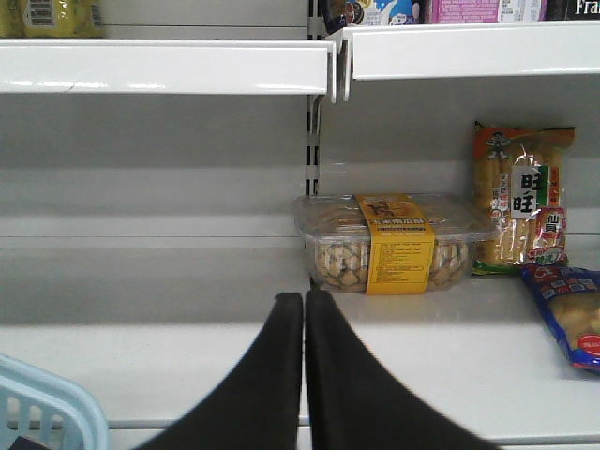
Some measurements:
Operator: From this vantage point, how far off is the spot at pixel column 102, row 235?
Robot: 710 mm
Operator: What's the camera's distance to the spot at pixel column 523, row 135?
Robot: 630 mm
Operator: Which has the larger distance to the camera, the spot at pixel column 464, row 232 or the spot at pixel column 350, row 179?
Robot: the spot at pixel column 350, row 179
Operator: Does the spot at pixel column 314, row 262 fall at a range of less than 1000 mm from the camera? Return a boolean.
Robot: true
